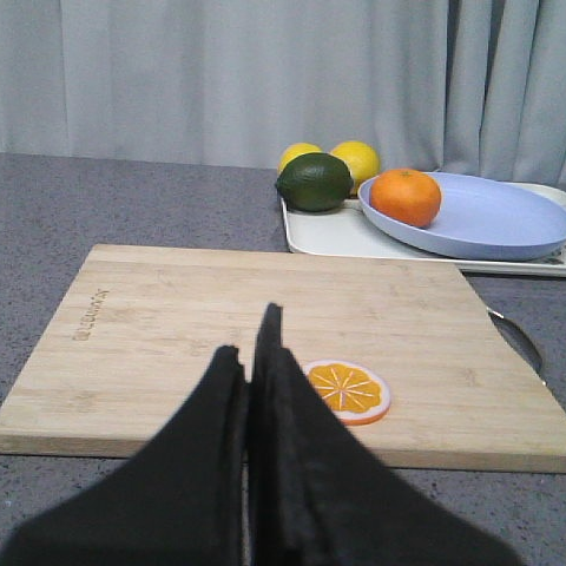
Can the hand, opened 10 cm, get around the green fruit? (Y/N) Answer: Y
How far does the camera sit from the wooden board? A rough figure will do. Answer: 41 cm
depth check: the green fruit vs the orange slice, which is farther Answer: The green fruit
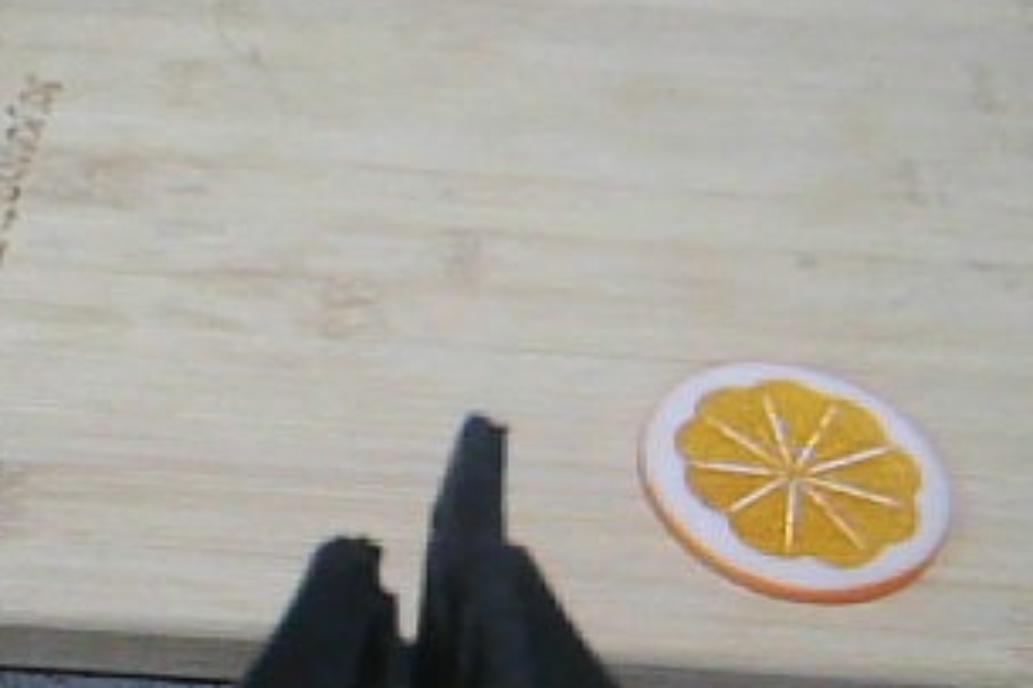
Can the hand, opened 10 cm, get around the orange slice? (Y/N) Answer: Y
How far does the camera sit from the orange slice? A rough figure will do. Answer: 31 cm
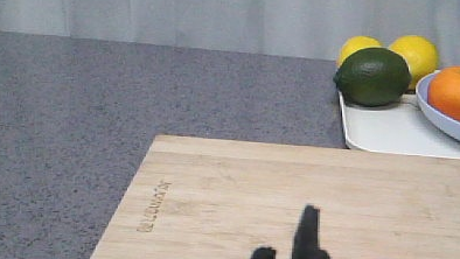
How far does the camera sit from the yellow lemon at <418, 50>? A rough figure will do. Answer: 71 cm
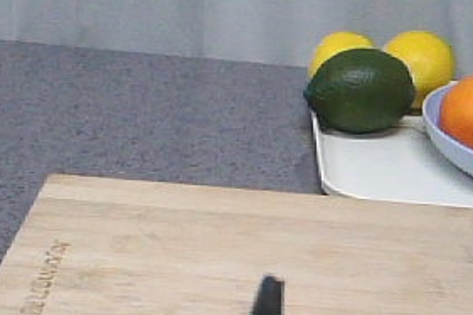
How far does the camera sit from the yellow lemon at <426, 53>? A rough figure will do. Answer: 71 cm
